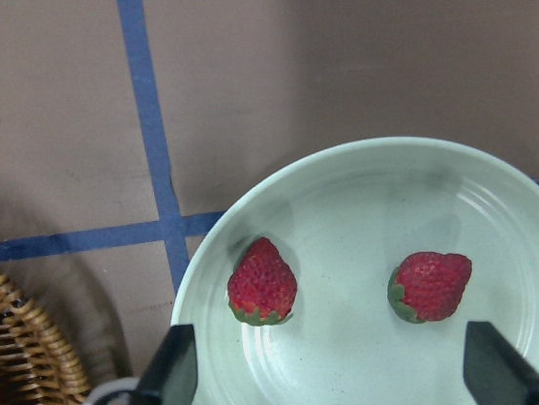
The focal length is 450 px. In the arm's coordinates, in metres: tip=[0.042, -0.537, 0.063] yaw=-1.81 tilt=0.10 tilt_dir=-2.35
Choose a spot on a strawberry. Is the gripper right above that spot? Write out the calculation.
Strawberry: pixel (428, 283)
Where the gripper would land: (313, 272)
Offset right in the picture ≈ 0.048 m
Offset up in the picture ≈ 0.002 m
Picture right, in the arm's axes = (cos(yaw), sin(yaw)) = (cos(-1.81), sin(-1.81)) = (-0.237, -0.972)
Picture up, in the arm's axes = (-sin(yaw), cos(yaw)) = (0.972, -0.237)
Move = offset right × picture right + offset up × picture up = 0.048 × (-0.237, -0.972) + 0.002 × (0.972, -0.237) = (-0.009, -0.047) m
Target = tip + move = (0.042, -0.537) + (-0.009, -0.047) = (0.033, -0.584) m
Length of the move = √((-0.009)² + (-0.047)²) = 0.048 m
Lined up (within 0.02 m)? 0.048 ≥ 0.02, so no
